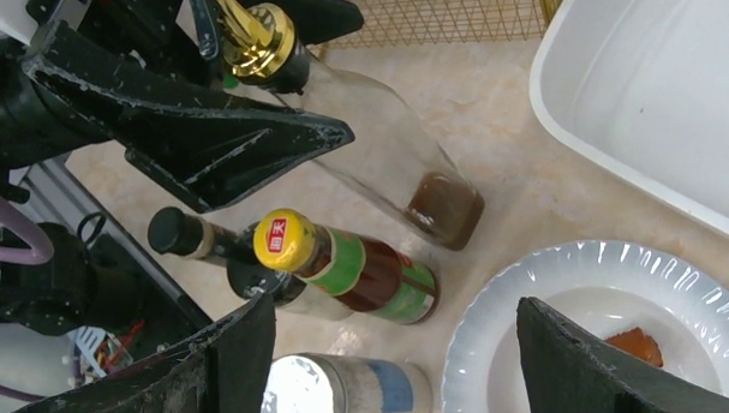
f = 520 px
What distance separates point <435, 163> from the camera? The camera is 34.3 cm from point <435, 163>.
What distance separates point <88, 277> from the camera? The camera is 50.5 cm from point <88, 277>.
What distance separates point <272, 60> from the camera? The camera is 22.4 cm from point <272, 60>.
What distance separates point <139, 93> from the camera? The camera is 20.7 cm from point <139, 93>.
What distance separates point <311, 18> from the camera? The camera is 28.3 cm from point <311, 18>.
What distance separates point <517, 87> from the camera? The camera is 45.1 cm from point <517, 87>.
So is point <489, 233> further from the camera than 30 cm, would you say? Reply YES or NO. YES.
